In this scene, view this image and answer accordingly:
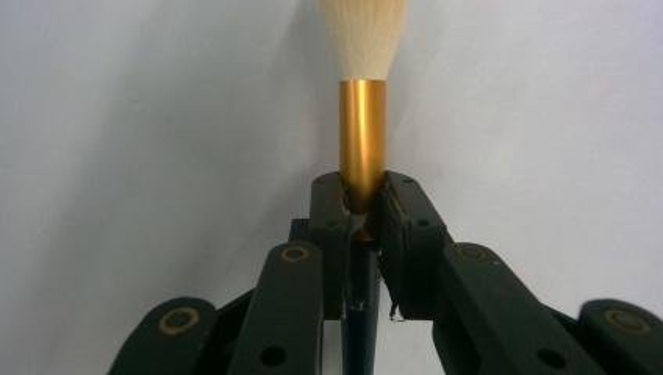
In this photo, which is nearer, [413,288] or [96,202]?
[413,288]

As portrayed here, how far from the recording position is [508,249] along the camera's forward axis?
0.13 metres

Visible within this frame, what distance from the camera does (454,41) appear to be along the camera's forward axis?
11.6 centimetres

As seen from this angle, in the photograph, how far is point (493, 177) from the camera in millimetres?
123

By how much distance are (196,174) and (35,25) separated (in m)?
0.07

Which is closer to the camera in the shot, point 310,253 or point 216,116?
point 310,253

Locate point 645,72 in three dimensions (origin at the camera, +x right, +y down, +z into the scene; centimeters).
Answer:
(11.1, -4.1, 12.0)

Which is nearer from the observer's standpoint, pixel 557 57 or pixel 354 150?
pixel 354 150

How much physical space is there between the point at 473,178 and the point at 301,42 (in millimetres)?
77

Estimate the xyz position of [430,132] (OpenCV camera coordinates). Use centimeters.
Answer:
(3.5, -1.9, 12.0)

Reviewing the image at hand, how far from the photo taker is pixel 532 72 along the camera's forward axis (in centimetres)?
11.9

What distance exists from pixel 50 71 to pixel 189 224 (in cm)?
6.8

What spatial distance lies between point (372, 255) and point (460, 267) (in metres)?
0.03

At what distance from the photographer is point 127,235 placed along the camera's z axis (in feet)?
0.39

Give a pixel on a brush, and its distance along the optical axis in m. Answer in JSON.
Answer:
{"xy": [360, 132], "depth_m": 0.086}

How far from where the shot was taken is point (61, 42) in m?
0.11

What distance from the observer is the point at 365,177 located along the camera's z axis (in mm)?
90

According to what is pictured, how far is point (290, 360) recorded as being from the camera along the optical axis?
0.05 metres
